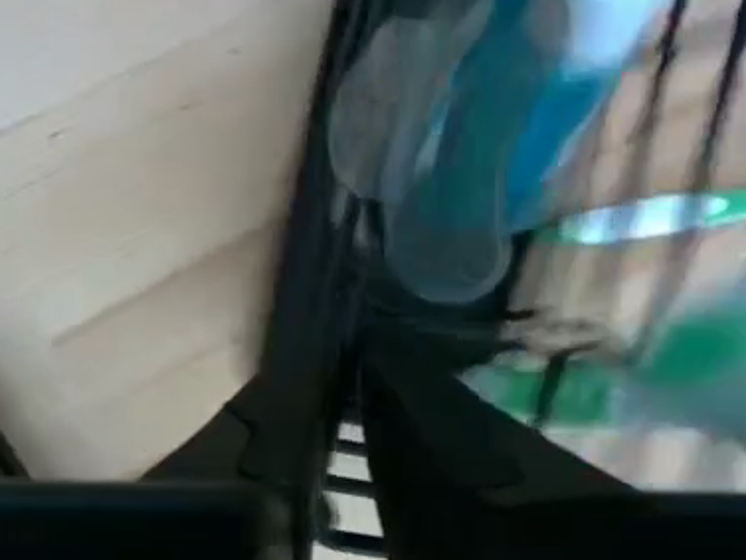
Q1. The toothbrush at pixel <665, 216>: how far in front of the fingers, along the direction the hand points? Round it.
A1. roughly 5 inches

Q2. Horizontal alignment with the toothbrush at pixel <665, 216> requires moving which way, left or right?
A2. right

